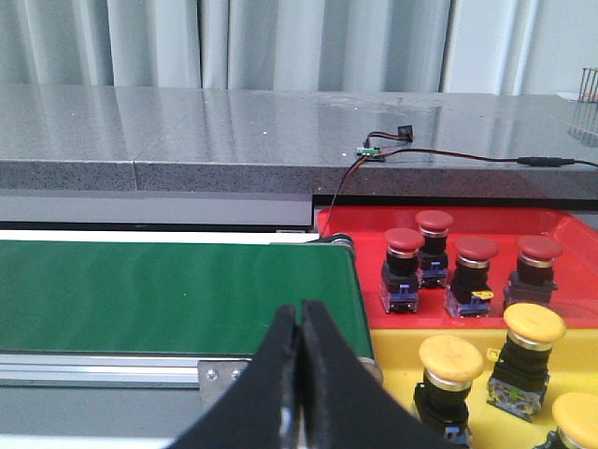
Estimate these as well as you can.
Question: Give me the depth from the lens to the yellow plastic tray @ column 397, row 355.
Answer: 37.7 cm.

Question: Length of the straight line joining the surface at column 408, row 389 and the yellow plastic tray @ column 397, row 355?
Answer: 2.7 cm.

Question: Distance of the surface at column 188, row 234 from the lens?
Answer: 60.9 cm.

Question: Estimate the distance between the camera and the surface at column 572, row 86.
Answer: 115.9 cm.

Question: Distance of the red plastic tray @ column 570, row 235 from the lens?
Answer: 56.9 cm.

